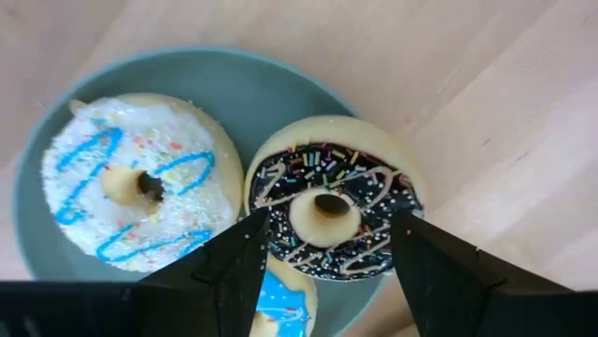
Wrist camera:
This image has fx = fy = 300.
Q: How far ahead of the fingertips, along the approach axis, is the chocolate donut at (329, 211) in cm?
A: 2.0 centimetres.
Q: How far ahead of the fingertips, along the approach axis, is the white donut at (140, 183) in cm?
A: 2.6 centimetres.
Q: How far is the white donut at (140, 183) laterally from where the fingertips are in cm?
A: Left 8.1 centimetres.
